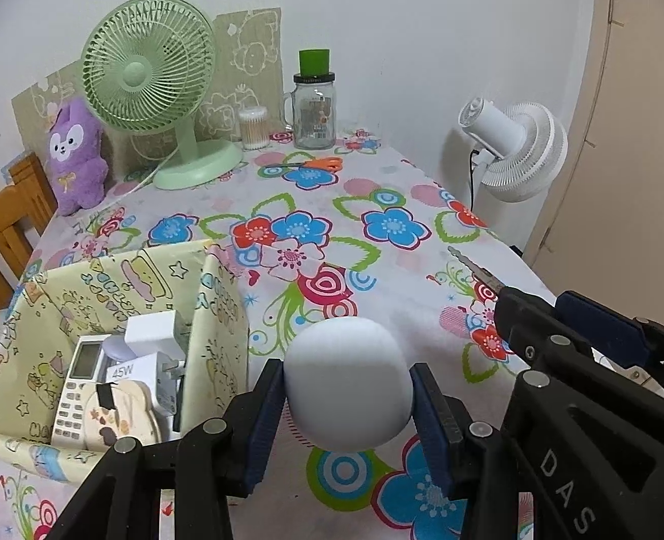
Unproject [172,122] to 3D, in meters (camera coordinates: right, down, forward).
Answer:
(-0.235, -0.218, 0.380)

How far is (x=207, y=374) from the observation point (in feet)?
0.453

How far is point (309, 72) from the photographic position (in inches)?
17.78

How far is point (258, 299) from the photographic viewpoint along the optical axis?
11.41 inches

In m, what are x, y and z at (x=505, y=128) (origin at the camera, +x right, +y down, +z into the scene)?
(0.400, -0.339, 0.599)

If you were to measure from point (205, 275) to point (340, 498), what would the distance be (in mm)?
166

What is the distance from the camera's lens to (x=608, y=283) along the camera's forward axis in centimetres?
84.3

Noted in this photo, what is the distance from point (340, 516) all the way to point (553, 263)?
1385mm

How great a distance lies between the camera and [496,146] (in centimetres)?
63.6

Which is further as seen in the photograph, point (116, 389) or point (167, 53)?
point (167, 53)

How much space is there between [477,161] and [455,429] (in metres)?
0.754

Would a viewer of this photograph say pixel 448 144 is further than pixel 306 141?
Yes

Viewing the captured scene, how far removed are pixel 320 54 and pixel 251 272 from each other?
0.385 m

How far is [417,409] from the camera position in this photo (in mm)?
97

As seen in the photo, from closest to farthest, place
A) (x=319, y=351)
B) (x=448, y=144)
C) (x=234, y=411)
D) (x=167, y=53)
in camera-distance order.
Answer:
(x=234, y=411), (x=319, y=351), (x=167, y=53), (x=448, y=144)

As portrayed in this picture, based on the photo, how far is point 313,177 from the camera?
0.461 m

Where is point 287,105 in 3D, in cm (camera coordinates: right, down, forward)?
(-9.7, -35.3, 59.8)

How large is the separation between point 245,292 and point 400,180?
11.50 inches

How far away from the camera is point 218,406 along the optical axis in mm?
143

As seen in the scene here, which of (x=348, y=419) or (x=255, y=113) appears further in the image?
(x=255, y=113)

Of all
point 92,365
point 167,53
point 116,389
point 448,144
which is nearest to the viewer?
point 116,389

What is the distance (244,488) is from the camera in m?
0.060

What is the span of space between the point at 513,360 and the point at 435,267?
0.127m
